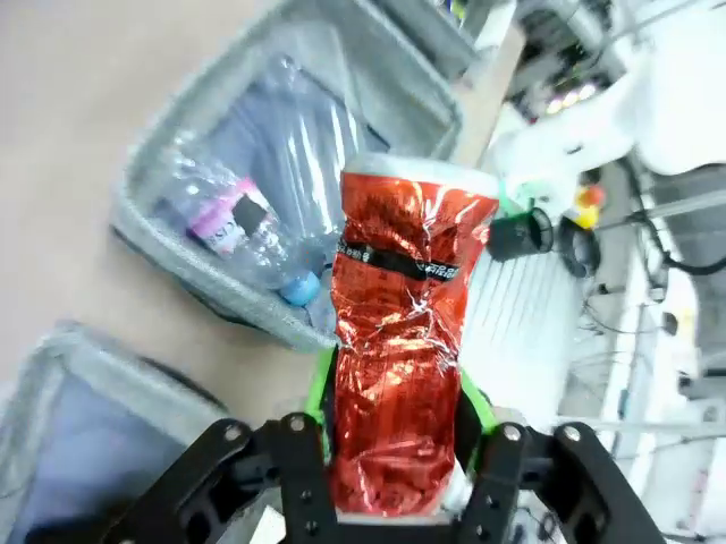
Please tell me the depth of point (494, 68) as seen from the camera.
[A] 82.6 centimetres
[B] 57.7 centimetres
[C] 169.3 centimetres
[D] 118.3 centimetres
B
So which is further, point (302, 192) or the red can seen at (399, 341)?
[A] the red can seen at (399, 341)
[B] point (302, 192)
B
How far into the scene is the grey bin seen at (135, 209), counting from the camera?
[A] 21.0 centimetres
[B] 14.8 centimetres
A
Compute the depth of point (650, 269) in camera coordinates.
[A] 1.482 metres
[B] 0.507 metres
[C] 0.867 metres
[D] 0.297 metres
C
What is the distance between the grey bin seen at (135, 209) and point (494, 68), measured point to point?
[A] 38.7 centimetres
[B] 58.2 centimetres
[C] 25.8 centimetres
B
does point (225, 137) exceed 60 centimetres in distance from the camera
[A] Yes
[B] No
B
